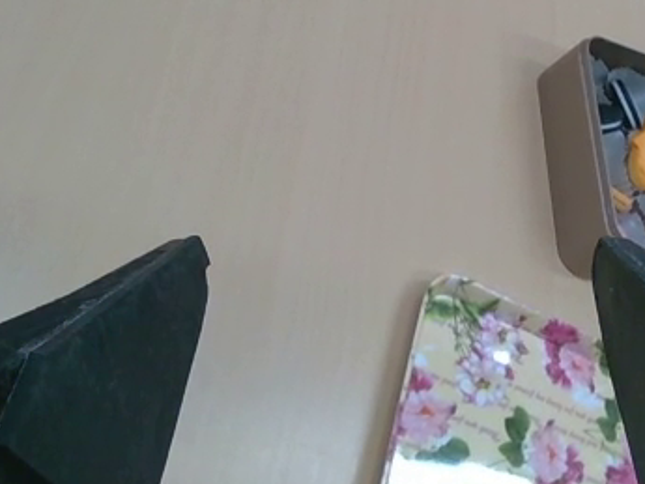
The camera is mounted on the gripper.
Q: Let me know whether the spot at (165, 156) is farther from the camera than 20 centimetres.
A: yes
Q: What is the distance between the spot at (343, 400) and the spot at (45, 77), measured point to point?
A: 24.2 centimetres
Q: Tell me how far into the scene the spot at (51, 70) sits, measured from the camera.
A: 41.8 centimetres
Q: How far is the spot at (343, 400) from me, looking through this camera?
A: 42.3 centimetres
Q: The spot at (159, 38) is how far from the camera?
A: 45.1 centimetres
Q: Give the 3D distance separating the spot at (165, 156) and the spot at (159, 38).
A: 7.9 centimetres
